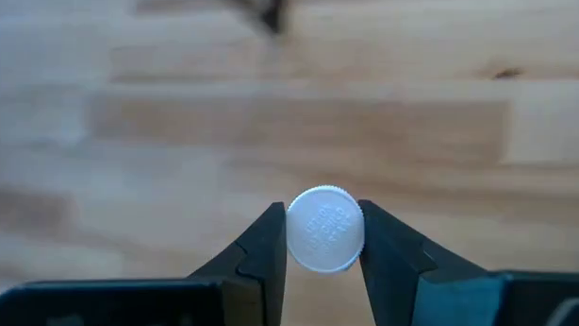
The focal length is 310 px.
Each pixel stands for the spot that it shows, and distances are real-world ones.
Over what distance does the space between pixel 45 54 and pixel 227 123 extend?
0.166 m

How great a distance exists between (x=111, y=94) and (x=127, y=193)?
0.075 meters

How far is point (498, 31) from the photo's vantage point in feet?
0.547

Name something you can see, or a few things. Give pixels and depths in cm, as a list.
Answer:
- small bottle [325, 229]: 9.8 cm

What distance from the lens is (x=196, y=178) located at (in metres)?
0.216

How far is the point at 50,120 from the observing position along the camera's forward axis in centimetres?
24.4

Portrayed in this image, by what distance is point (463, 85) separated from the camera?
17.2 centimetres

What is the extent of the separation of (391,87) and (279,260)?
0.464ft

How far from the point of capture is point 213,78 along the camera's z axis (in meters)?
0.209

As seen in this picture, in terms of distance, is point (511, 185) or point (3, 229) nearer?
point (511, 185)

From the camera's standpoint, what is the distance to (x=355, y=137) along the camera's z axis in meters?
0.188

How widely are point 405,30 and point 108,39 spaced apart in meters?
0.209

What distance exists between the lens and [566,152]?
0.162m

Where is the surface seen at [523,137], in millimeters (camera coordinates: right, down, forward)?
(130, -14, 166)

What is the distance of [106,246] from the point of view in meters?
0.237

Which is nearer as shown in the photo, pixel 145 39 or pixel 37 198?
pixel 145 39

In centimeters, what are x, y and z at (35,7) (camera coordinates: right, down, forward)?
(-20.1, -12.3, 24.2)
